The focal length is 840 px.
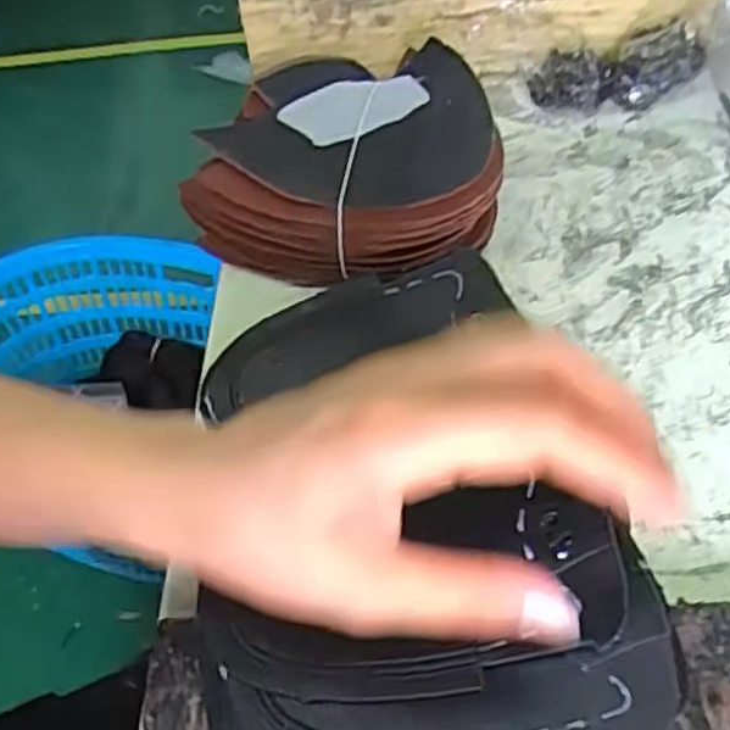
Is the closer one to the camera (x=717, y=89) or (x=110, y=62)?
(x=717, y=89)

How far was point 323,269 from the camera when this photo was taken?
1.701ft

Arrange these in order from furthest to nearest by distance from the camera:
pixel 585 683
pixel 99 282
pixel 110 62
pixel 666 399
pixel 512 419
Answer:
pixel 110 62, pixel 99 282, pixel 666 399, pixel 585 683, pixel 512 419

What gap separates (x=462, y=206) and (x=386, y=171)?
0.062m

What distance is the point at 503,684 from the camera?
29.9cm

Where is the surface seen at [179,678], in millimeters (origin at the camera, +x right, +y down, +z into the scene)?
(-79, 134, 345)

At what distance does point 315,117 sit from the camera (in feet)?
1.787

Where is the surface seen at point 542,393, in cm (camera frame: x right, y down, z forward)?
(4.7, 0.8, 22.4)

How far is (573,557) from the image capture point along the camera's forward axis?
0.312 metres

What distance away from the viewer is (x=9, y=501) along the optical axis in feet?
0.922

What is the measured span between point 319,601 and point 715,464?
10.39 inches

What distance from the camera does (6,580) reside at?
1246 millimetres

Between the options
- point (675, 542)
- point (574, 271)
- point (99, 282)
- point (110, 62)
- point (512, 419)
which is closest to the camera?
point (512, 419)

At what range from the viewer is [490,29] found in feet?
2.173

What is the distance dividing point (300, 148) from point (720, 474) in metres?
0.308

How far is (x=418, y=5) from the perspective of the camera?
660mm

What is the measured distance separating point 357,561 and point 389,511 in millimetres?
19

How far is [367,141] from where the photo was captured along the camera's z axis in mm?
531

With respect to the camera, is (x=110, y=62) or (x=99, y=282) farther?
(x=110, y=62)

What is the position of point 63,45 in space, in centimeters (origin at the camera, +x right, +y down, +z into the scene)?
(-89.9, -94.4, 251.9)

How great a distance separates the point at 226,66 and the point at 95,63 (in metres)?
0.441

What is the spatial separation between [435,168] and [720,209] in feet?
0.621

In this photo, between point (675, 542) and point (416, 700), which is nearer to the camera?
point (416, 700)
